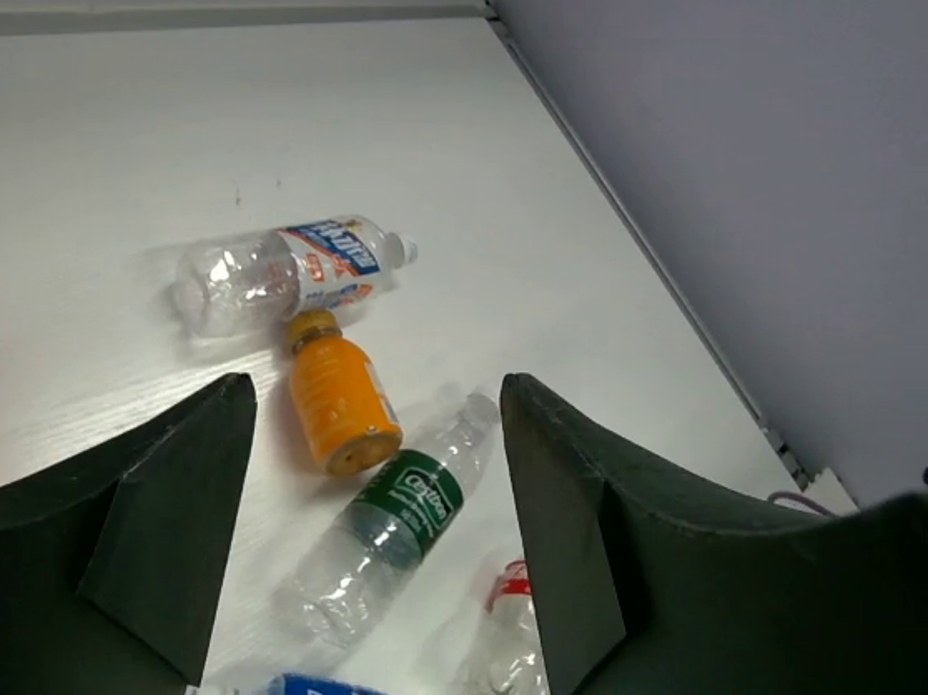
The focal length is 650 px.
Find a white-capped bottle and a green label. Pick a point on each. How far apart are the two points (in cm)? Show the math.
White-capped bottle: at (238, 283), depth: about 46.8 cm
Green label: at (413, 487), depth: about 43.5 cm
Difference across the image: about 18.6 cm
Depth difference = 46.8 - 43.5 = 3.3 cm
Distance = sqrt(difference across the image^2 + depth difference^2) = sqrt(18.6^2 + 3.3^2) = 18.9 cm
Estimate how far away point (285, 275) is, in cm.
47.0
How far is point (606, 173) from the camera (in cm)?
86.5
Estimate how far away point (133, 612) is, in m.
0.081
